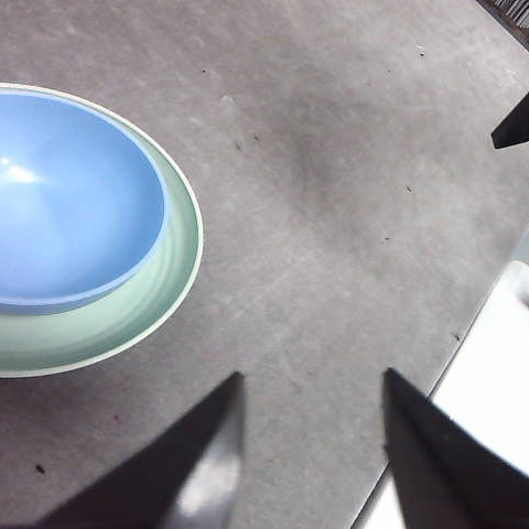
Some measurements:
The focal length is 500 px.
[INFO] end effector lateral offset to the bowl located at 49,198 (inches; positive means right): -6.2
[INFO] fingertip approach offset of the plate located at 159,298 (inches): 5.9
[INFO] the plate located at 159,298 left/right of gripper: left
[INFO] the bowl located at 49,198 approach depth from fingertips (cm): 18.6
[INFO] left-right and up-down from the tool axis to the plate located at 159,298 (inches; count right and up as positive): [-3.5, -1.7]
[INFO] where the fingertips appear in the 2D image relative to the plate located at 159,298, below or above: below
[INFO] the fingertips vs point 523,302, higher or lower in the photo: lower
